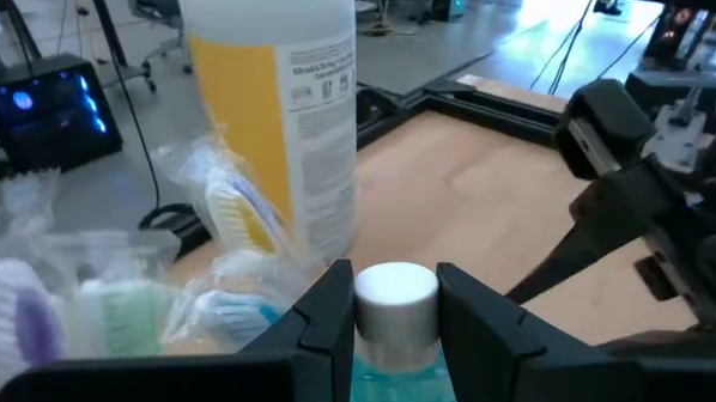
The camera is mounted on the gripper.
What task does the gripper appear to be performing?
It appears to be grasping a white-topped container of teal liquid.

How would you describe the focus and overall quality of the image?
The image is rather soft and slightly blurred, with little fine detail.

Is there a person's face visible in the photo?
No, there is not.

please estimate depth for the white cap at x=394, y=293
Reply in plain English.
Depth: 0.09 metres.

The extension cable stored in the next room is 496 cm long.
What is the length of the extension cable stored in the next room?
496 cm

